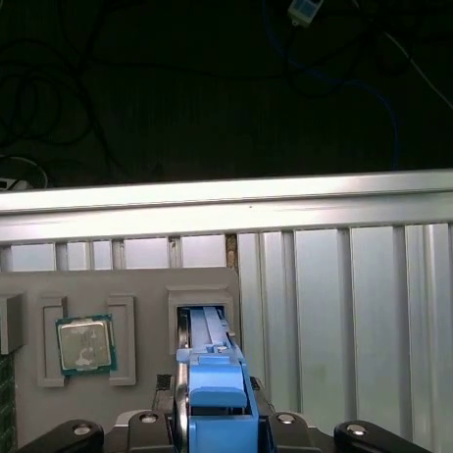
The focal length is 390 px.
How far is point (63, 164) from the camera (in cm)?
110.6
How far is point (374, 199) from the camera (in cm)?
27.5
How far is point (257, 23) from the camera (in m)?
1.10
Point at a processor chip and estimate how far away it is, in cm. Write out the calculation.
Position in the image: (85, 347)
Endpoints: (82, 318), (88, 371)
Span in the image = √((88 - 82)² + (371 - 318)²) = 53 px
Real span ≈ 3.6 cm
Depth = focal length × real span / span in the image = 390 × 3.6 / 53 = 26.5 cm
